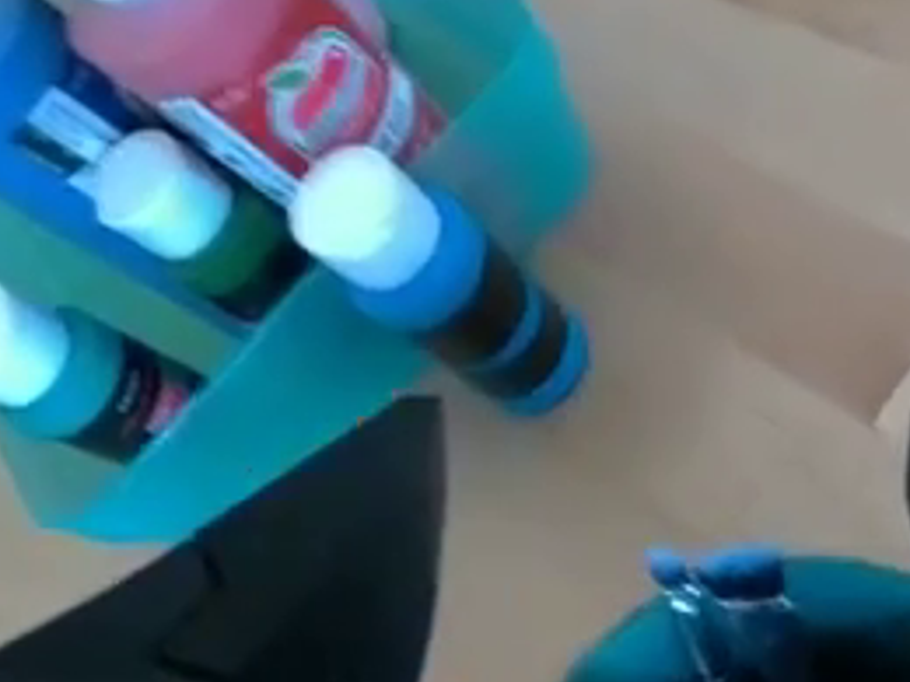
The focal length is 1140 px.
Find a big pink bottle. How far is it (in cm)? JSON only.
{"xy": [211, 22], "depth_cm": 24.4}
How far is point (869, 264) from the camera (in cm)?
30.2
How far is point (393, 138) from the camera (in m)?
0.289
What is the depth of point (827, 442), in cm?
28.6
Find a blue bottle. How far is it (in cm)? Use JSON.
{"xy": [442, 285], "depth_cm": 26.4}
